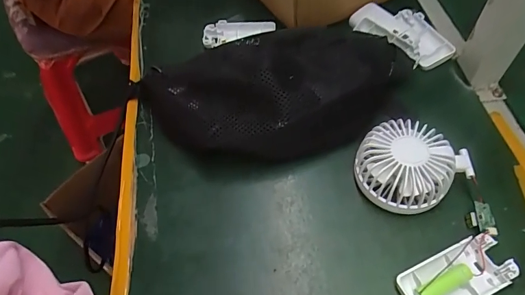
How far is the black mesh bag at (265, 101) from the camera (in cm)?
40.6
